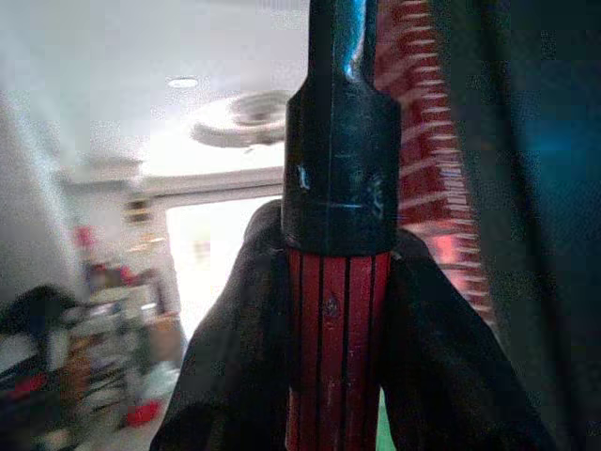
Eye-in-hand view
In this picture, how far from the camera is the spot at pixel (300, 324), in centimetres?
7.3 centimetres, roughly.
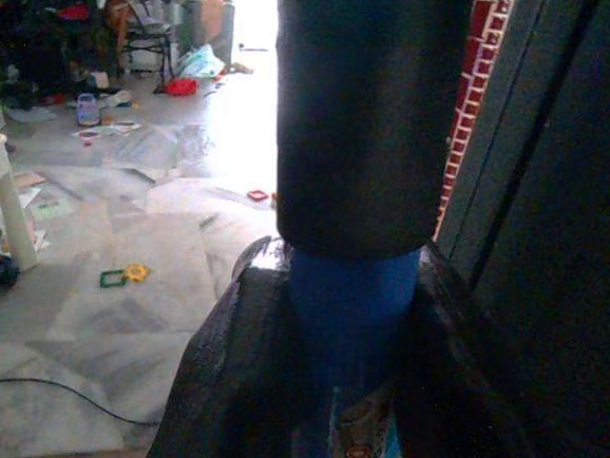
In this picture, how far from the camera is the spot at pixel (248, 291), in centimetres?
7.0 centimetres, roughly.
